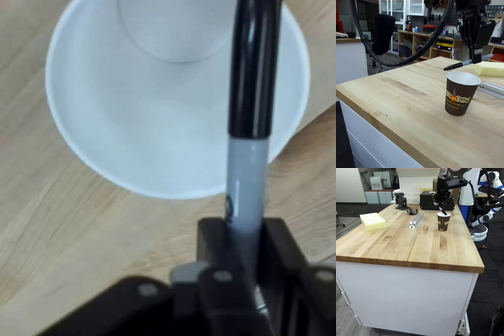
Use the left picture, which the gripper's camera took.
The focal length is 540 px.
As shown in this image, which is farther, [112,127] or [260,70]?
[112,127]

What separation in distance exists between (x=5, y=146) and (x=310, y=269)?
0.240m

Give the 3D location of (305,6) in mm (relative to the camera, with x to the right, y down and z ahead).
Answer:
(68, -80, 274)

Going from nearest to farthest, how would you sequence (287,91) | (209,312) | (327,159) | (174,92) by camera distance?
(209,312), (287,91), (174,92), (327,159)

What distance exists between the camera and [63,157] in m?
0.330

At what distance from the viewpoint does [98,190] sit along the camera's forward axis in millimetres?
344

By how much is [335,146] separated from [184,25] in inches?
4.50

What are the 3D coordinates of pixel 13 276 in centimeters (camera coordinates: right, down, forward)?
(-11.6, 8.1, 39.3)

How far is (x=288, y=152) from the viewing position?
0.323 meters

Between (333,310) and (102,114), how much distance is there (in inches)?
5.37

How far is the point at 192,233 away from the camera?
36.2 centimetres

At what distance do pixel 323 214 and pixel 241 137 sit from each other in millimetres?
215

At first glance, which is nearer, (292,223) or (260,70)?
(260,70)

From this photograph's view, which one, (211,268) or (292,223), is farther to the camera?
(292,223)

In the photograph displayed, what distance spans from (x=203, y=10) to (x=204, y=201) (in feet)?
0.405

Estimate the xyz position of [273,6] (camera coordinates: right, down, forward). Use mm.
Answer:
(28, -43, 147)

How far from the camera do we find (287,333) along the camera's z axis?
135 mm

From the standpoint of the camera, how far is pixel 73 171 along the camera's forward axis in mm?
336

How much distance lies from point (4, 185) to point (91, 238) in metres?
0.069

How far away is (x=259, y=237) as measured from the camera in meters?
0.162

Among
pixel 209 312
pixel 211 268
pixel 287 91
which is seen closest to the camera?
pixel 209 312

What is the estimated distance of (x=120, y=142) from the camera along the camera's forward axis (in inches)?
8.57

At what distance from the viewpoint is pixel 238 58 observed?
0.150 meters
